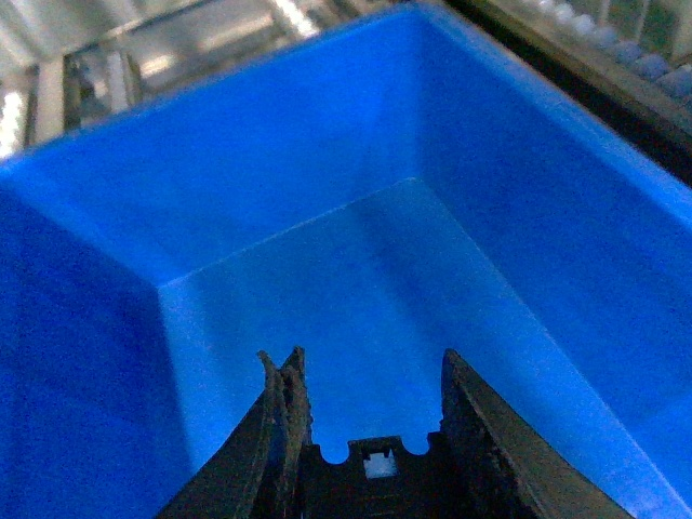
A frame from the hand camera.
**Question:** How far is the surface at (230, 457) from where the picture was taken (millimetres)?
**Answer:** About 68 mm

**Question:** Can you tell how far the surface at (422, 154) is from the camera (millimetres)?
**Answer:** About 400 mm

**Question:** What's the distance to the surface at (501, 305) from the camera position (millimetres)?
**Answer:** About 339 mm

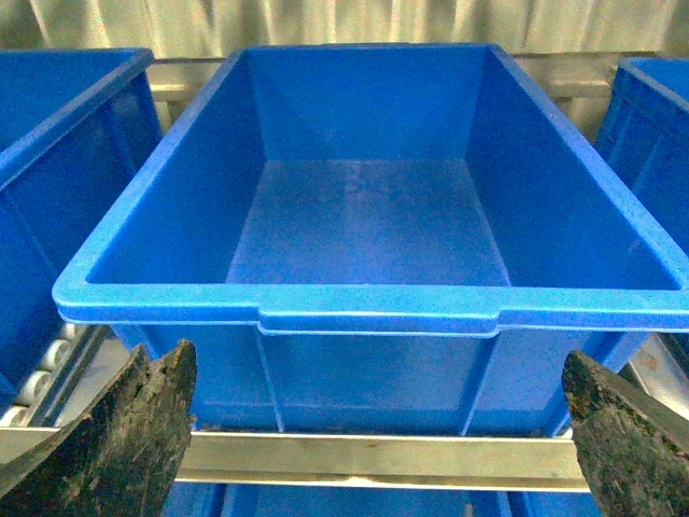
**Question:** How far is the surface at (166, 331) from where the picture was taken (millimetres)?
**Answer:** About 251 mm

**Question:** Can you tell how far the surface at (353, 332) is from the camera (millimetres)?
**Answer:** About 211 mm

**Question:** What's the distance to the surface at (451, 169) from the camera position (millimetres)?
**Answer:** About 649 mm

